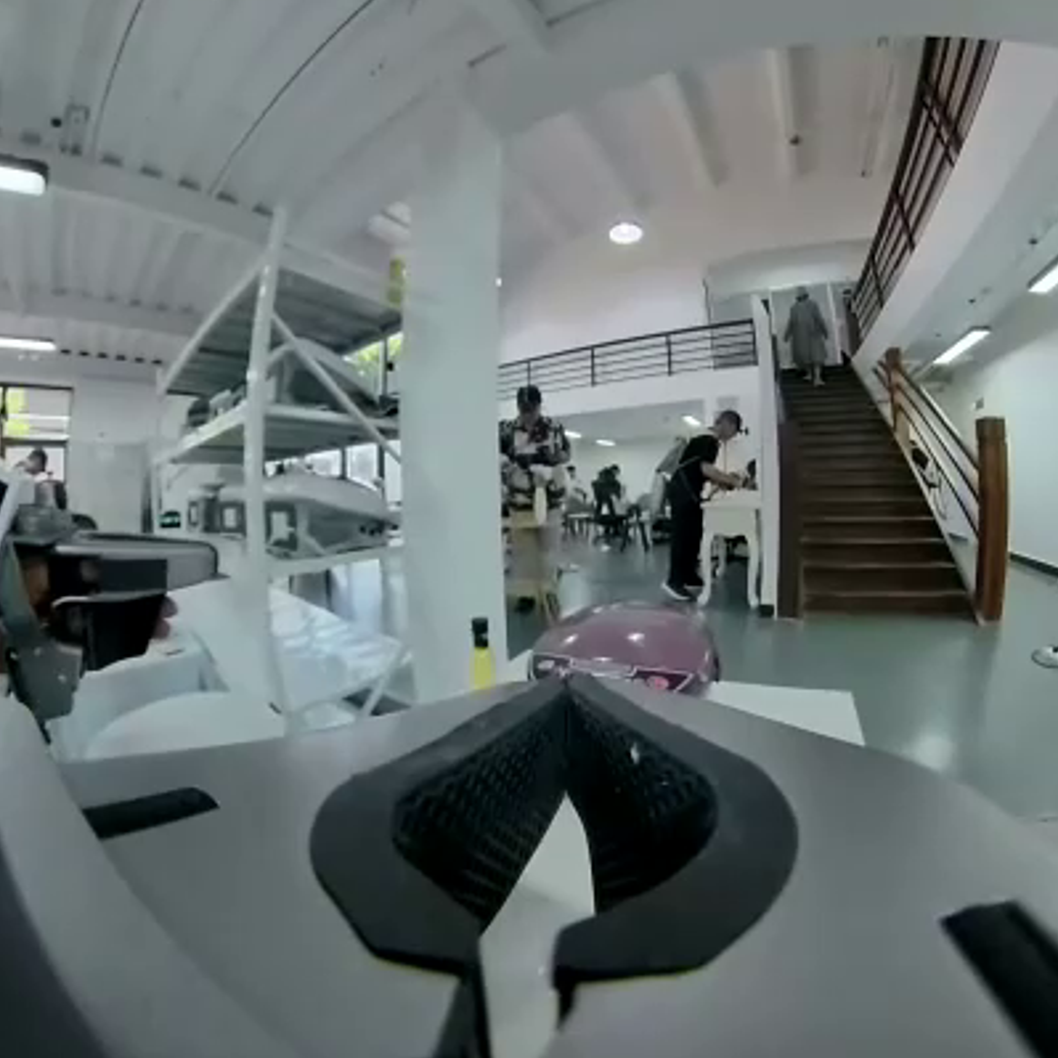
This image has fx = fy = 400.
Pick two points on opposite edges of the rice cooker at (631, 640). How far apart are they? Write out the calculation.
True span ≈ 25.1 cm
Edge pixels: (545, 631), (717, 650)
Apparent span = √((717 - 545)² + (650 - 631)²) = 173 px
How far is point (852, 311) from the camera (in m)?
5.01
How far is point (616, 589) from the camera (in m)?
3.55
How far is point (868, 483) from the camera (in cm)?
319.7
